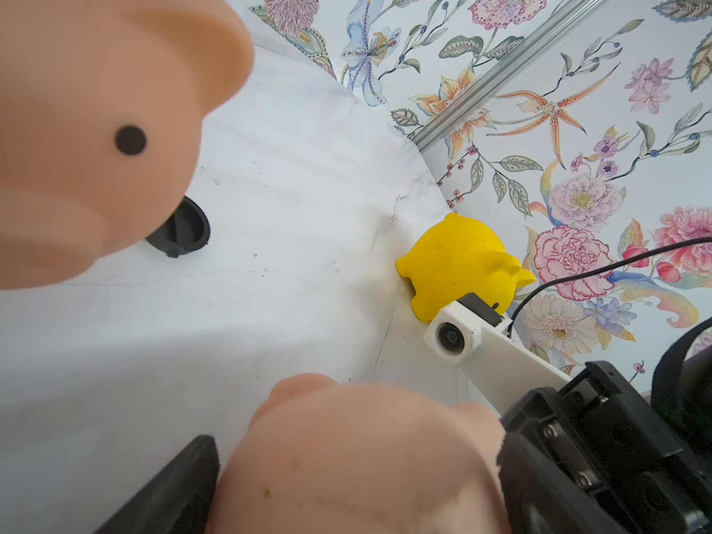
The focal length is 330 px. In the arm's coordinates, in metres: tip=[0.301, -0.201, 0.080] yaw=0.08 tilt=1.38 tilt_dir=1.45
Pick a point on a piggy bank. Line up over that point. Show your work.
Piggy bank: at (359, 481)
Spot straight below the gripper: (360, 455)
Error right in the image ≈ -0.015 m
Error up in the image ≈ -0.012 m
Image right, in the arm's axes = (cos(yaw), sin(yaw)) = (cos(0.08), sin(0.08)) = (0.997, 0.080)
Image up, in the arm's axes = (-sin(yaw), cos(yaw)) = (-0.080, 0.997)
Move = error right × image right + error up × image up = -0.015 × (0.997, 0.080) + (-0.012) × (-0.080, 0.997) = (-0.014, -0.013) m
Target = tip + move = (0.301, -0.201) + (-0.014, -0.013) = (0.287, -0.214) m
Length of the move = √((-0.014)² + (-0.013)²) = 0.019 m
Lined up already (within 0.02 m)? 0.019 < 0.02, so yes
